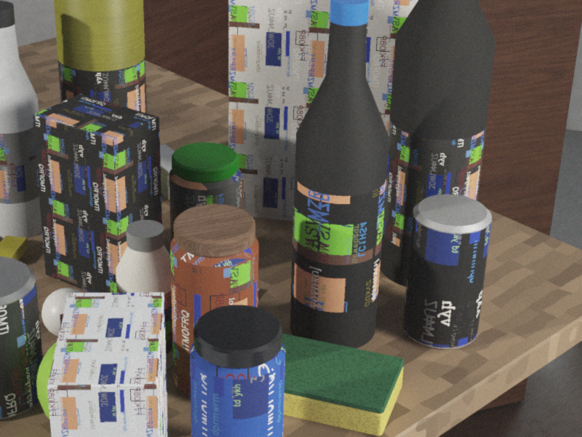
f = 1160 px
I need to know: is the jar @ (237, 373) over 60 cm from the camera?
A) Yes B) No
A)
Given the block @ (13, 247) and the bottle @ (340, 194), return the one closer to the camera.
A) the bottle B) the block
A)
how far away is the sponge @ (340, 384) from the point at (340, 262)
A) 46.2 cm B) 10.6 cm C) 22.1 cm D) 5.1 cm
B)
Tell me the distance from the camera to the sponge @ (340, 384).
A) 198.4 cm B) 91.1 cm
B)
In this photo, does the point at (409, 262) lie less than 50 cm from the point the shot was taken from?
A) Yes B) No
B)
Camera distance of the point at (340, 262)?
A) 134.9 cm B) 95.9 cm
B)
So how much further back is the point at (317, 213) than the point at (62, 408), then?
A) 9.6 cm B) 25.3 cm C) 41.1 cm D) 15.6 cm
B)
